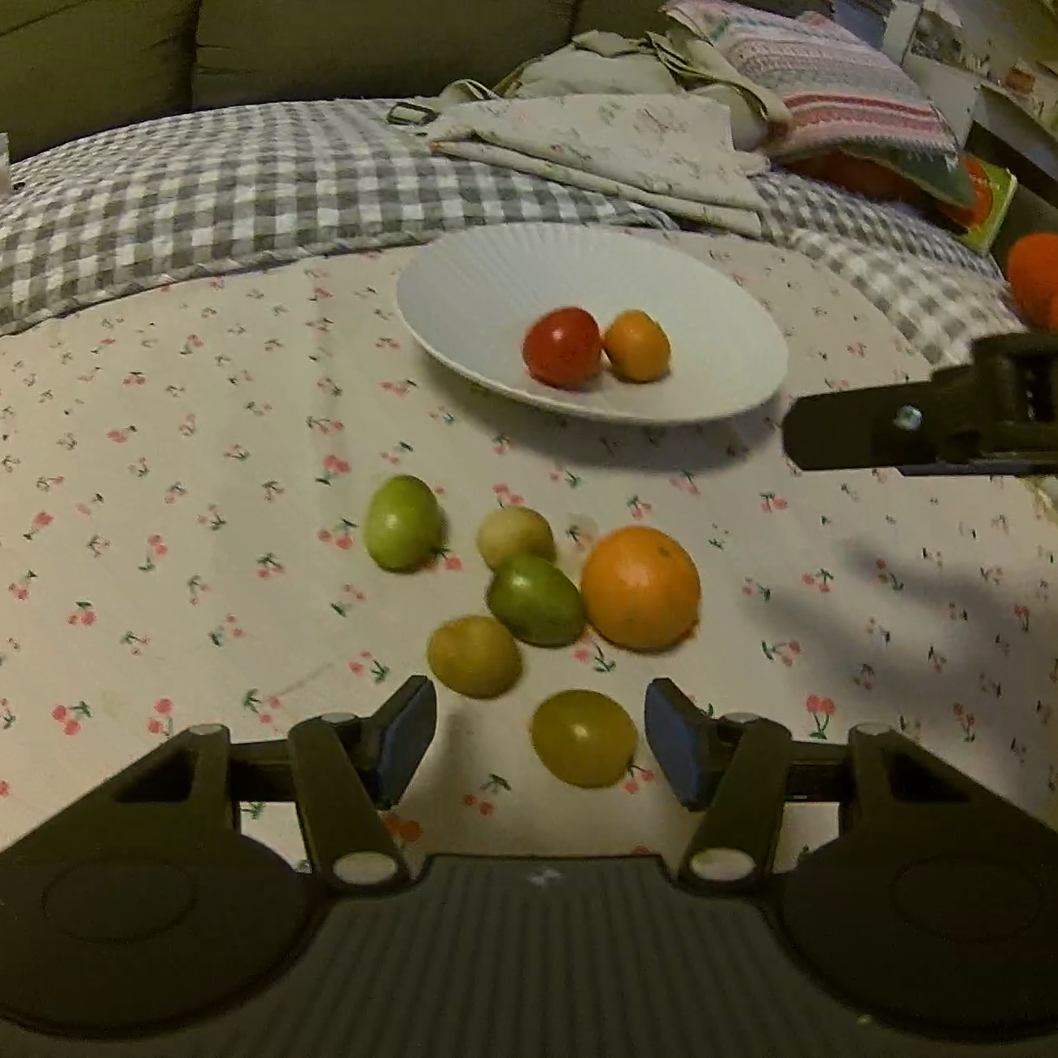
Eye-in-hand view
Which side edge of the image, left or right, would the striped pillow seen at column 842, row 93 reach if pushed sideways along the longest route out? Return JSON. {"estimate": "left"}
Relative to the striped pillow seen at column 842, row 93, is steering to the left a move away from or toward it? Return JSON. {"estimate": "away from"}
